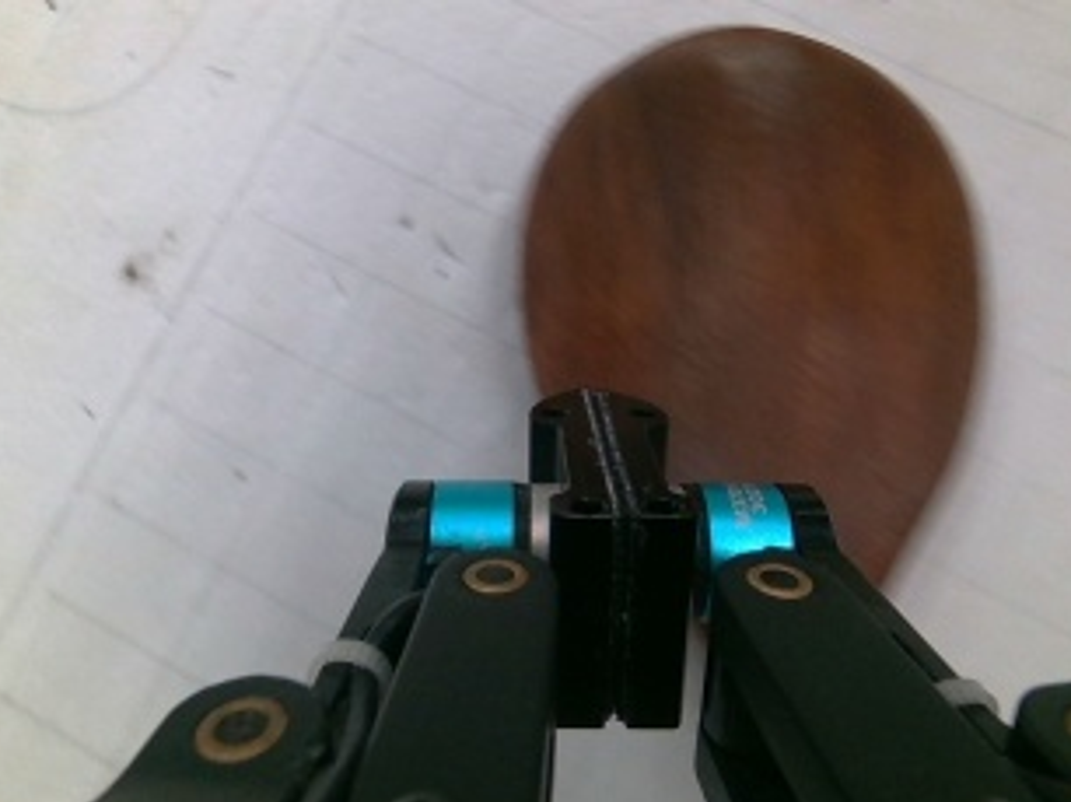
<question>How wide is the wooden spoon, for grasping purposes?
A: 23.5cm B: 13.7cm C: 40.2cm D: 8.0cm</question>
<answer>D: 8.0cm</answer>
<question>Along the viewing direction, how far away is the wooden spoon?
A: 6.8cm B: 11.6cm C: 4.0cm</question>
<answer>B: 11.6cm</answer>
